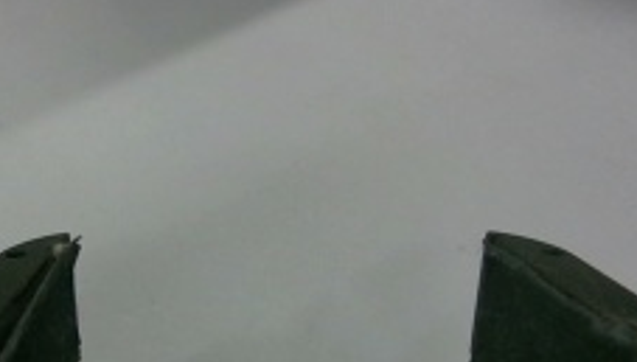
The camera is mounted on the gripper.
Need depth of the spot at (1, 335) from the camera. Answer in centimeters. 6.4 centimeters
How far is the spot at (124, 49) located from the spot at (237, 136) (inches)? 2.0 inches
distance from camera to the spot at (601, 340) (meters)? 0.072 meters
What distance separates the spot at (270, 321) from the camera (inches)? 5.2 inches
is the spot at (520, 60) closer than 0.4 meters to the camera yep
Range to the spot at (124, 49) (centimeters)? 18.5 centimeters
